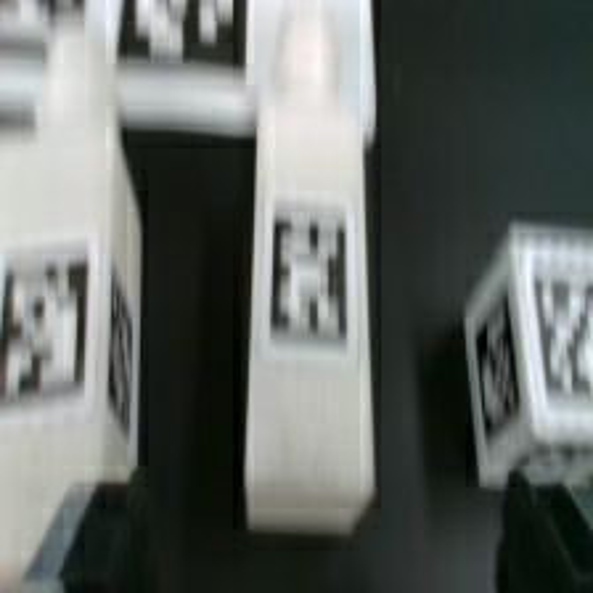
closest to cam between the surface at (86, 59) and the surface at (133, 178)?
Answer: the surface at (86, 59)
closest to cam between the surface at (242, 491) and the surface at (46, 292)?
Answer: the surface at (46, 292)
closest to cam between the surface at (136, 131) and the surface at (271, 366)?
Answer: the surface at (271, 366)
Guess how far the surface at (435, 218) is from the lens. (in cm) Roughly is fine. Say it as you would aloud.
Answer: fifteen centimetres
what is distance between the surface at (133, 178) and the surface at (271, 366)
(in cm) Roughly is fine. Say it as you would aloud.
Answer: seven centimetres
Roughly how far is the surface at (435, 218) from the surface at (242, 491) in the actual scene (cm)? Roughly is fine. Say it as you would aloud.
Answer: nine centimetres
Estimate the true distance between the surface at (86, 59) and the surface at (46, 292). (in cm) Roughly is fine. Say it as you would aloud.
Answer: four centimetres
